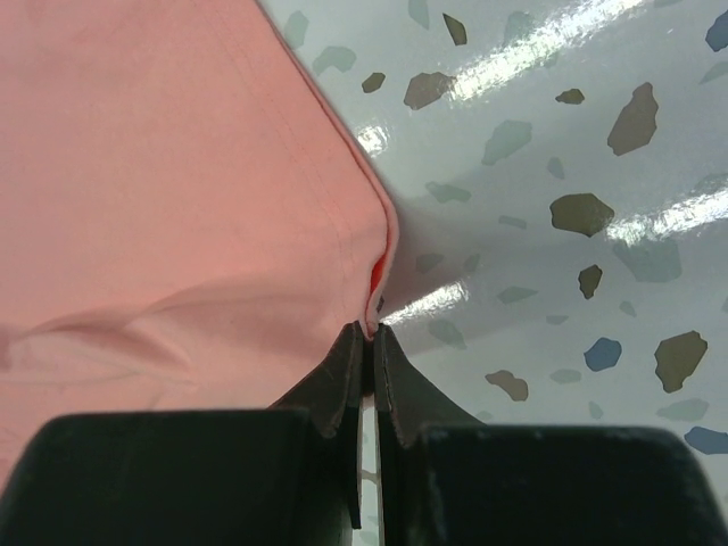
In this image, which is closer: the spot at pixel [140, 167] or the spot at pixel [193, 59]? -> the spot at pixel [193, 59]
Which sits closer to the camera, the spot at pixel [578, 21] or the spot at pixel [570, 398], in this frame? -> the spot at pixel [578, 21]
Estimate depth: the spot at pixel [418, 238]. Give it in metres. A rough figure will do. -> 0.19 m
